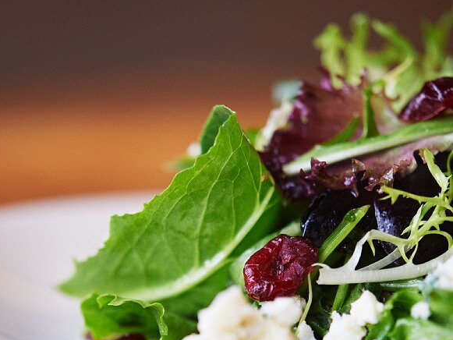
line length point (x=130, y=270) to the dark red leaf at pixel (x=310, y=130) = 5.4 centimeters
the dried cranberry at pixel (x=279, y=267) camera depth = 26.5 centimeters
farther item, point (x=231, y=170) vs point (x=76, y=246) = point (x=76, y=246)
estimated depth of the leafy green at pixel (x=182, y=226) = 28.0 centimeters
